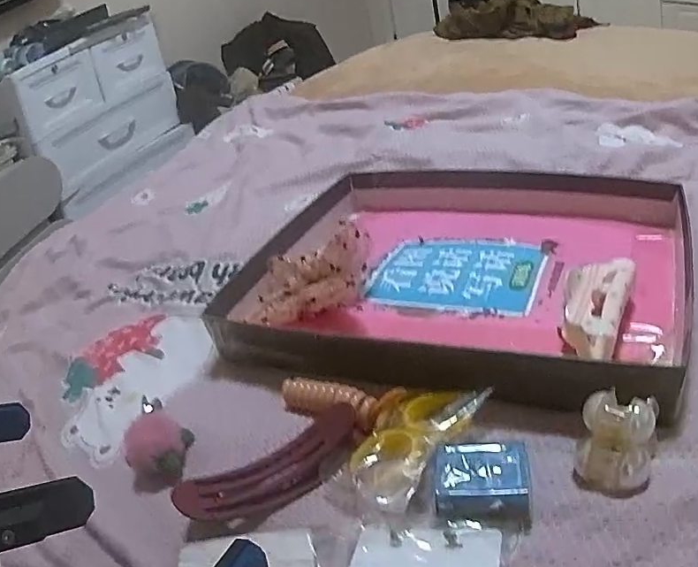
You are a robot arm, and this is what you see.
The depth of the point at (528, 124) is 599 mm.
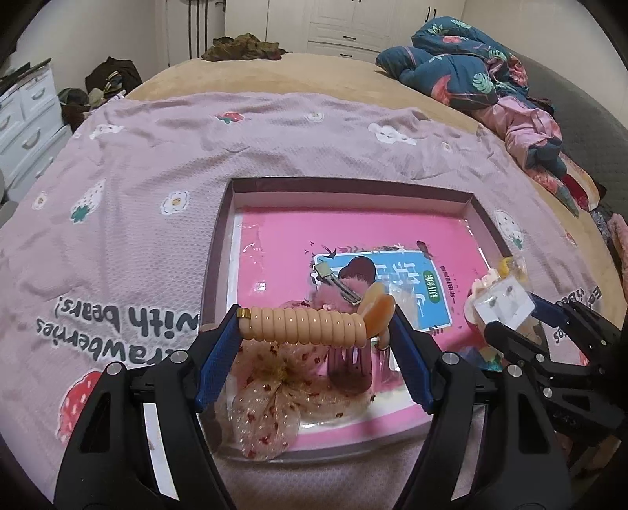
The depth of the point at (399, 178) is 300 mm.
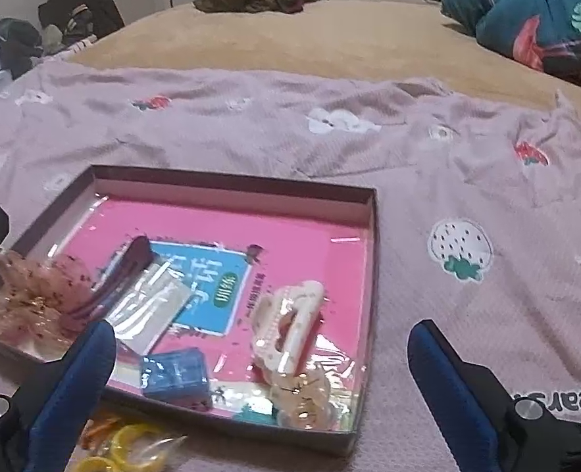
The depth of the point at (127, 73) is 673 mm.
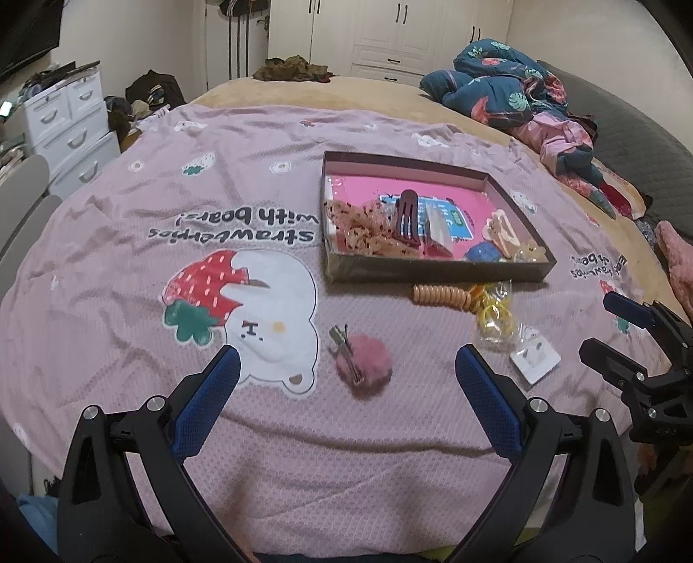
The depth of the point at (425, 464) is 152 mm.
